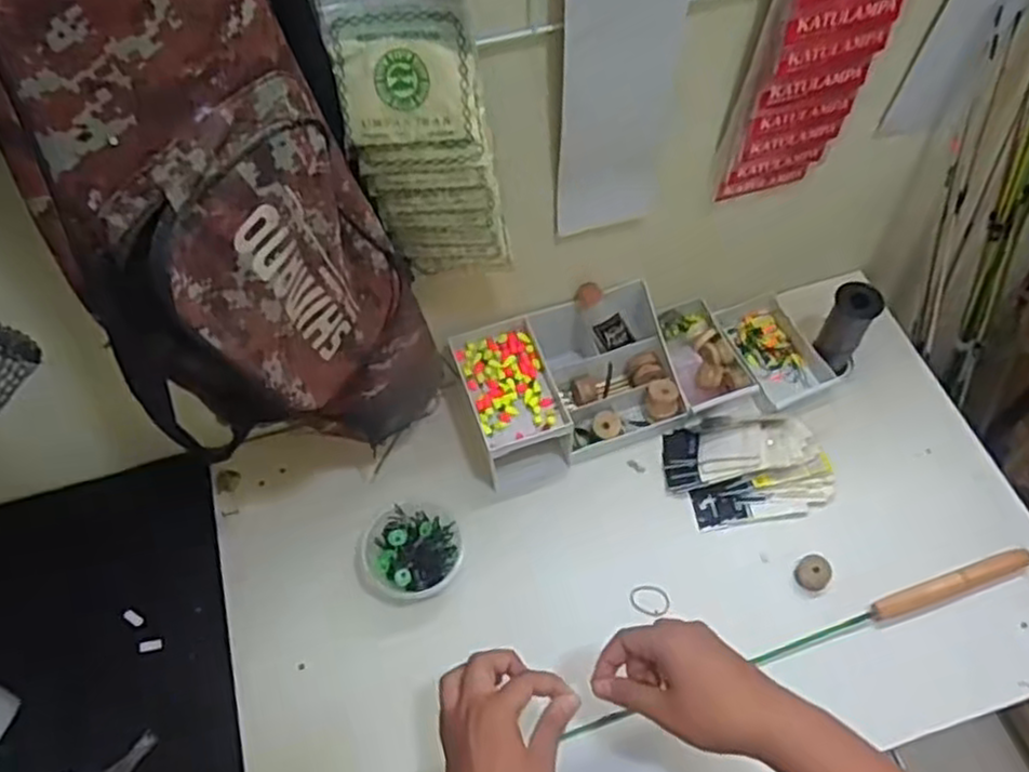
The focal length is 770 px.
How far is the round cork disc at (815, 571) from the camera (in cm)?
77.9
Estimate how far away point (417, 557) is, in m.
0.763
